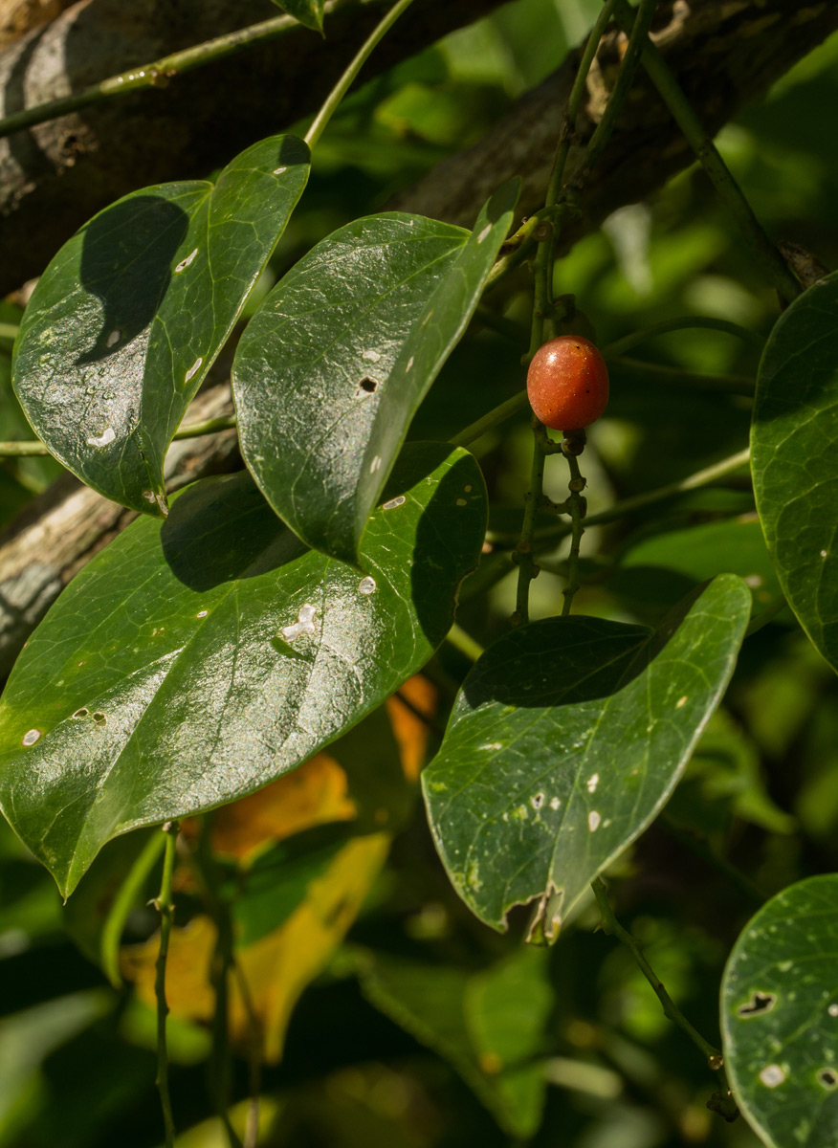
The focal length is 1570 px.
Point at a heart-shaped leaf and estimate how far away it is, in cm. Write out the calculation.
Position in the image: (147, 315)
Endpoints: (57, 455), (277, 136)
Size in the image = sqrt((277 - 57)^2 + (455 - 136)^2) = 388 px
Physical size ≈ 5.6 cm
Depth = focal length * physical size / size in the image = 1570 * 5.6 / 388 = 22.7 cm
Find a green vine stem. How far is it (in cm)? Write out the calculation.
Position in the image: (666, 1001)
Endpoints: (592, 884), (737, 1114)
Size in the image = sqrt((737 - 592)^2 + (1114 - 884)^2) = 272 px
Physical size ≈ 3.8 cm
Depth = focal length * physical size / size in the image = 1570 * 3.8 / 272 = 21.9 cm
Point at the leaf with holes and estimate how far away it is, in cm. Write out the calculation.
Position in the image: (354, 363)
Endpoints: (275, 507), (512, 180)
Size in the image = sqrt((512 - 275)^2 + (507 - 180)^2) = 404 px
Physical size ≈ 5.2 cm
Depth = focal length * physical size / size in the image = 1570 * 5.2 / 404 = 20.2 cm
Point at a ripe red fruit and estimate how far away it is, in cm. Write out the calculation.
Position in the image: (567, 384)
Endpoints: (567, 335), (567, 430)
Size in the image = 430 - 335 = 95 px
Physical size ≈ 1.3 cm
Depth = focal length * physical size / size in the image = 1570 * 1.3 / 95 = 21.5 cm
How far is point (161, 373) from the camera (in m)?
0.219
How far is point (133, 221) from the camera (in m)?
0.243
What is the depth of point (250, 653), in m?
0.219
